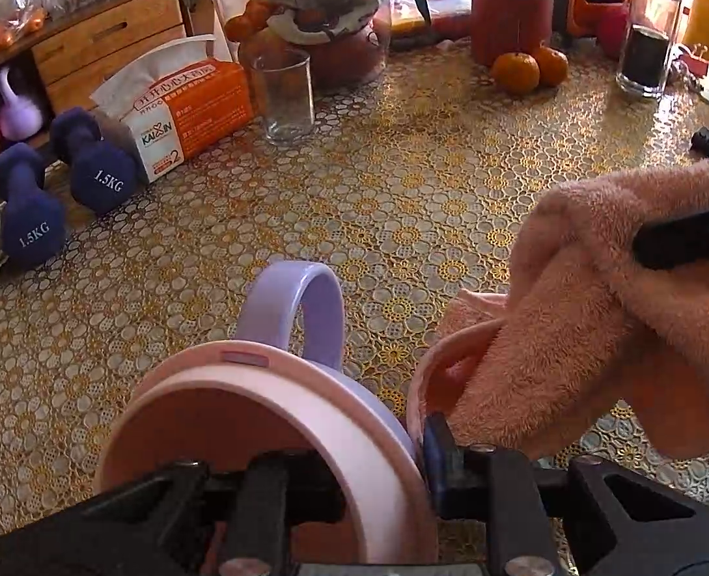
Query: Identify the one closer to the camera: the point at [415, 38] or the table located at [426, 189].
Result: That would be the table located at [426, 189].
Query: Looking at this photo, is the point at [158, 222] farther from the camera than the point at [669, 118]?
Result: Nope.
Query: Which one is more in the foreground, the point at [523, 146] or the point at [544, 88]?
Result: The point at [523, 146] is closer to the camera.
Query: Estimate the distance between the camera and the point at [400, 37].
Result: It's 0.56 metres away.
